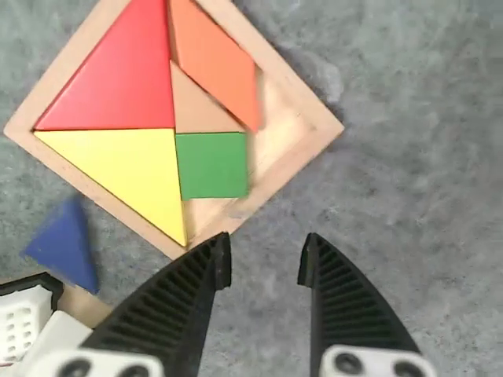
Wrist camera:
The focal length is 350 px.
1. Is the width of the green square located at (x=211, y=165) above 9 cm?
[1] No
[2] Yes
[1] No
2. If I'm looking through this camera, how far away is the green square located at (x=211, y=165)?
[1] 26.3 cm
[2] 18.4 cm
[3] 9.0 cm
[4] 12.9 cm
[2] 18.4 cm
